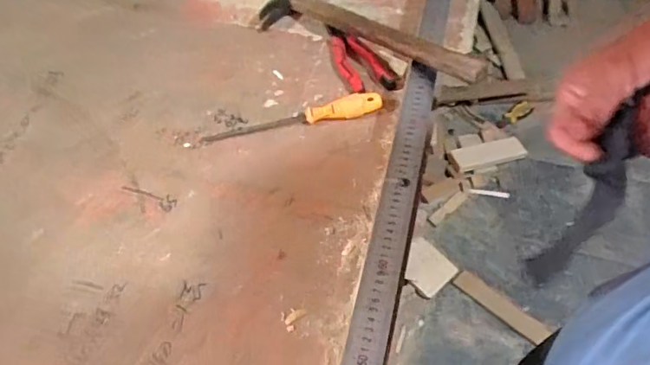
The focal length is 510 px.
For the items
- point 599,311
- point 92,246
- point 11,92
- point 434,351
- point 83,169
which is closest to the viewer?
point 599,311

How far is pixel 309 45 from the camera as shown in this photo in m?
0.813

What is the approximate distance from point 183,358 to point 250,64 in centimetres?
45.7

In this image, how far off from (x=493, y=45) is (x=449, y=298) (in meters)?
1.151

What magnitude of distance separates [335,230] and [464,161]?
116.1cm

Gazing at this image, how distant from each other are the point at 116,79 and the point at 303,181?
36.9 centimetres

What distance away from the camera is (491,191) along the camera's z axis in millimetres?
1639

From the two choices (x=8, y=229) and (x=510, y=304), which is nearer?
(x=8, y=229)

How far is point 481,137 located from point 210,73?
1185 mm

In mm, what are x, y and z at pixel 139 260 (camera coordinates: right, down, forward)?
(-218, 92, 604)

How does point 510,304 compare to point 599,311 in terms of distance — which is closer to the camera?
point 599,311

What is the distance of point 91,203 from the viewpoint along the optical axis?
2.167ft

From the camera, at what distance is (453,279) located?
1445 millimetres

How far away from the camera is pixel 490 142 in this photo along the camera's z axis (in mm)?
1744

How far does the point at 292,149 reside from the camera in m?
0.690

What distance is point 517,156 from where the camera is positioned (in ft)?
5.690

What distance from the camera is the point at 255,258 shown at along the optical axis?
59.9cm

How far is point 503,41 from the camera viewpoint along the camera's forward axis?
215.0 cm

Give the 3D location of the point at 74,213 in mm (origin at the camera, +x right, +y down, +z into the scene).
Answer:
(-318, 39, 652)

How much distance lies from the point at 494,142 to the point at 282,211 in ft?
4.219

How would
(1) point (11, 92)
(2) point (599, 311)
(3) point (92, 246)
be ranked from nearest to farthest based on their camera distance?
(2) point (599, 311), (3) point (92, 246), (1) point (11, 92)

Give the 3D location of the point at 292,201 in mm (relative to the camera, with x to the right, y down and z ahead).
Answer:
(-40, 24, 637)

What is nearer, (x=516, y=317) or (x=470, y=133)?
(x=516, y=317)
